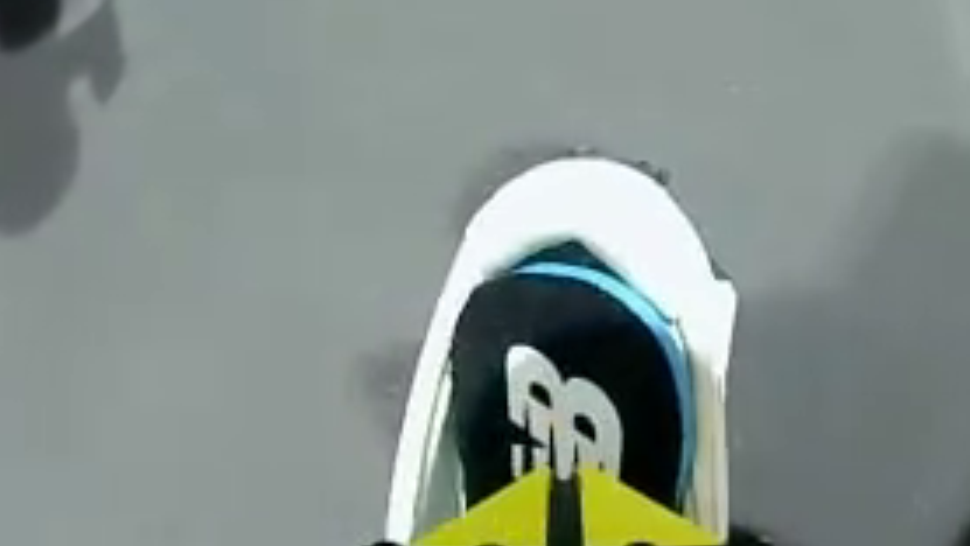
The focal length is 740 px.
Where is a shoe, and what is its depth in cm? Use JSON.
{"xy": [586, 316], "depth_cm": 15.5}
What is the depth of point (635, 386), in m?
0.155
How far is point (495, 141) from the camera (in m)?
0.277
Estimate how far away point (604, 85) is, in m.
0.280
